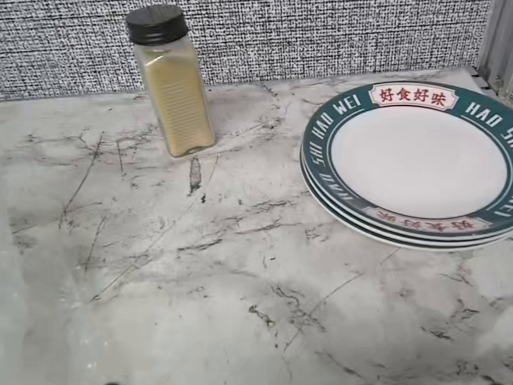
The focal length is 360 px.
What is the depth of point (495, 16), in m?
0.424
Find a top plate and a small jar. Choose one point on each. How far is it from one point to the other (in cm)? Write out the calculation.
Top plate: at (421, 154), depth ≈ 30.8 cm
Small jar: at (158, 32), depth ≈ 26.2 cm
Offset across the image ≈ 21.8 cm
Depth offset = 30.8 - 26.2 = 4.6 cm
Total distance = sqrt(offset across the image^2 + depth offset^2) = sqrt(21.8^2 + 4.6^2) = 22.3 cm
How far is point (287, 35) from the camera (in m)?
0.437
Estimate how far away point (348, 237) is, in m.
0.259
